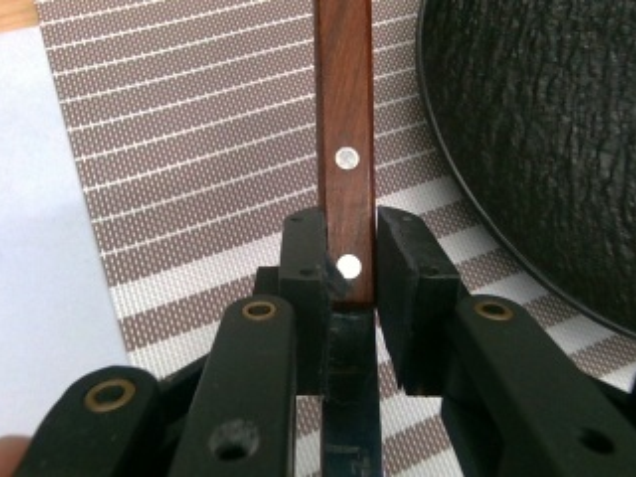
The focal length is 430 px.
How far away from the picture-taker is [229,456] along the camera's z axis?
5.0cm

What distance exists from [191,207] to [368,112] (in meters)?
0.08

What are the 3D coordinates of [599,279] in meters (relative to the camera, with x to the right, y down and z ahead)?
(0.096, 0.014, 0.149)

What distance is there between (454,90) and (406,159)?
3.1cm

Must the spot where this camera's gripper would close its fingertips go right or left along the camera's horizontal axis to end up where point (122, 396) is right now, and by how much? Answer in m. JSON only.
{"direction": "left", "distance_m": 0.035}

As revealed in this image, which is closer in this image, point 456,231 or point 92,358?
point 92,358

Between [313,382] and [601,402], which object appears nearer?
[601,402]

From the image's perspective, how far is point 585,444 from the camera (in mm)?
51

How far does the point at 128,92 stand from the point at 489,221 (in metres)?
0.14

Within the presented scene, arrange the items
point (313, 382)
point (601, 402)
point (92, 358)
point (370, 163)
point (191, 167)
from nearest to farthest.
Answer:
1. point (601, 402)
2. point (313, 382)
3. point (370, 163)
4. point (92, 358)
5. point (191, 167)

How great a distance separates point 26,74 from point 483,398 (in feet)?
0.63

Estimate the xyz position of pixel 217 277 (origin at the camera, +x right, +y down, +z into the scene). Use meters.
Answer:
(-0.035, 0.014, 0.151)

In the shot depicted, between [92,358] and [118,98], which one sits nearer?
[92,358]

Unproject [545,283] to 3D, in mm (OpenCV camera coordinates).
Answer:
(74, 15, 142)

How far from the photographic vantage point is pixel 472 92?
0.17 m

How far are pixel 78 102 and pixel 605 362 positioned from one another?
221 mm

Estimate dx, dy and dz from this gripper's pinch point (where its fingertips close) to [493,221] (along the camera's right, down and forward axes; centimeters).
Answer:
(5.1, -1.2, 3.2)

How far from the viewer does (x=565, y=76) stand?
18.3cm

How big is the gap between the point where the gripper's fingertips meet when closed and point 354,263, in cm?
1.1

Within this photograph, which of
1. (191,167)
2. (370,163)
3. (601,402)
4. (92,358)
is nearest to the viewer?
(601,402)

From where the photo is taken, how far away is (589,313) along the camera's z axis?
0.14 m

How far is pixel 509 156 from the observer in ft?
0.54

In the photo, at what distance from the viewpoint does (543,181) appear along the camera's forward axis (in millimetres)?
164

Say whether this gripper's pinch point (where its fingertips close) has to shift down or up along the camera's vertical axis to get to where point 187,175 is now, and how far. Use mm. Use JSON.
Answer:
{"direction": "up", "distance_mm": 30}

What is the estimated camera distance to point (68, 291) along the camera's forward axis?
5.67 inches

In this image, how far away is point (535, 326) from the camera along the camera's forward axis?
0.230 ft

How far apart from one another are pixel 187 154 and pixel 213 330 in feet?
0.22
